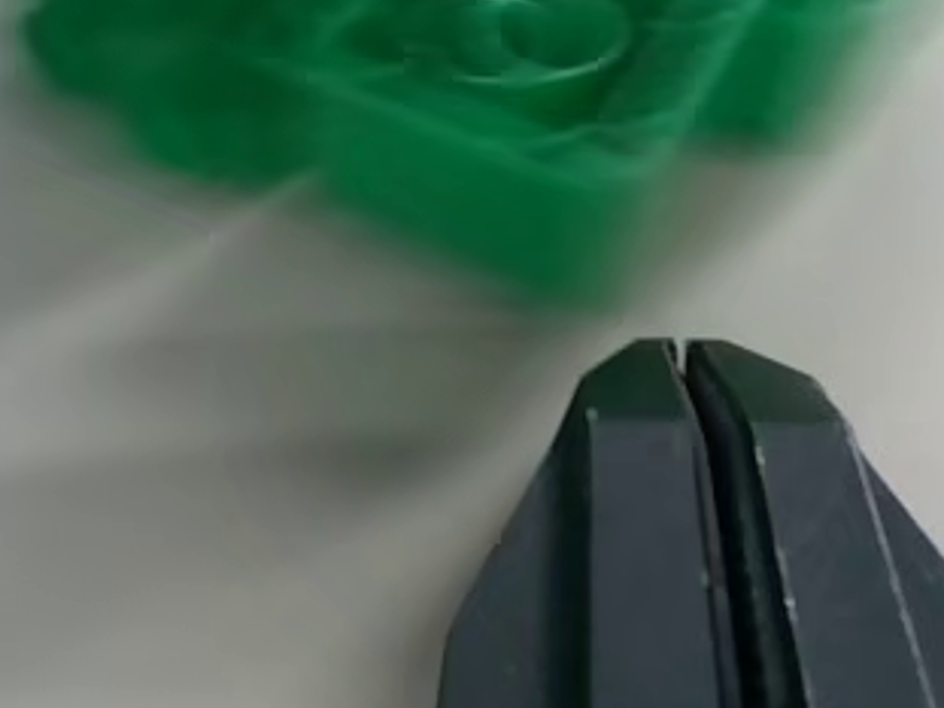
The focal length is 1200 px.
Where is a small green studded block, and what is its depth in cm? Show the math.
Position in the image: (520, 80)
Opposite edges: (359, 6), (673, 159)
Size in the image = sqrt((673 - 359)^2 + (159 - 6)^2) = 349 px
Physical size: about 3.2 cm
Distance = focal length * physical size / size in the image = 1200 * 3.2 / 349 = 11.0 cm
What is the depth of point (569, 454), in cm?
7.9
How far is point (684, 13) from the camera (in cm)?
11.5
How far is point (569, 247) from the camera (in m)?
0.11
